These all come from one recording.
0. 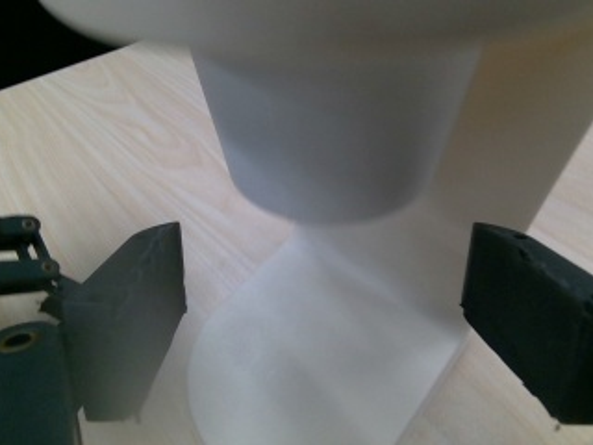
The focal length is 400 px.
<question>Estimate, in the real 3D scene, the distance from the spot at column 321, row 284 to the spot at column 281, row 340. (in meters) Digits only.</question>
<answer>0.037</answer>
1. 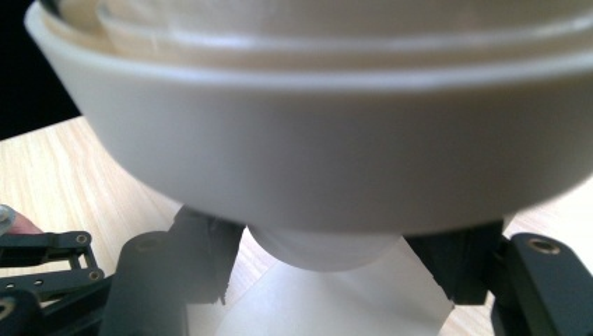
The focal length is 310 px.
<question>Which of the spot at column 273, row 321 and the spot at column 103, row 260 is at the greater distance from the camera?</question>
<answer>spot at column 103, row 260</answer>
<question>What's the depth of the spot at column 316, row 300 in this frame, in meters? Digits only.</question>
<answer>0.190</answer>
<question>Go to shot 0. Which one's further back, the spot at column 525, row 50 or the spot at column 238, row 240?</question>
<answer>spot at column 238, row 240</answer>
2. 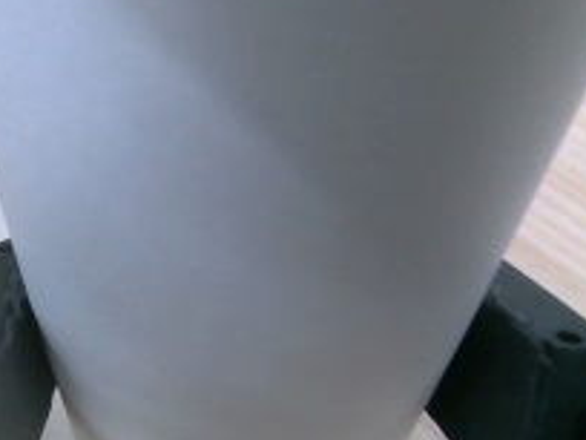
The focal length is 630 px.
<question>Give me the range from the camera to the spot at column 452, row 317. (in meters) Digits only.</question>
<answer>0.065</answer>
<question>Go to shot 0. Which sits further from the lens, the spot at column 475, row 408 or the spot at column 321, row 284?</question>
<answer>spot at column 321, row 284</answer>
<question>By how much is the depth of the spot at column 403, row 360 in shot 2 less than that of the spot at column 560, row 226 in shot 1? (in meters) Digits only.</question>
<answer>0.181</answer>
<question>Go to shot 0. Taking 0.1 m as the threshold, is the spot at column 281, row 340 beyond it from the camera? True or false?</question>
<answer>true</answer>
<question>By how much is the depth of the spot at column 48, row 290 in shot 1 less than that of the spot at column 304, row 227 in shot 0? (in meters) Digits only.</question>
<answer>0.081</answer>
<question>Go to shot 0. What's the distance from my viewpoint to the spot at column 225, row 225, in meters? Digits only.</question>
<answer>0.258</answer>
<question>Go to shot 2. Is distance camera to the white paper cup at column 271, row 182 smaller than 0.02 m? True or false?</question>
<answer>false</answer>
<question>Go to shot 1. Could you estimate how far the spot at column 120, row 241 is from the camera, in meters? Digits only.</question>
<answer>0.241</answer>
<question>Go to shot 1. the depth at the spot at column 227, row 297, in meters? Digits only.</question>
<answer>0.203</answer>
